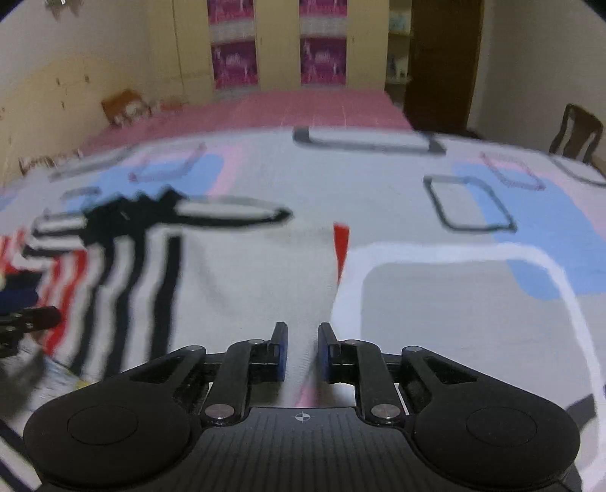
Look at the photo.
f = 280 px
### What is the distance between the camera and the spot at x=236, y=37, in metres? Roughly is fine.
~1.74 metres.

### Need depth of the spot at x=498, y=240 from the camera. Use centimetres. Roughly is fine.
~26 centimetres.

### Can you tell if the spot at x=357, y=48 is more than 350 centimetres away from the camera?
Nope.

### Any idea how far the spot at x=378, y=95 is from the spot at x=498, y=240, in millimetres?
~1821 millimetres.

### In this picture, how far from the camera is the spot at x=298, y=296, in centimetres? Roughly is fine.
~20 centimetres.

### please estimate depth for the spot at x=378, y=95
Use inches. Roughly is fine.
~65 inches.

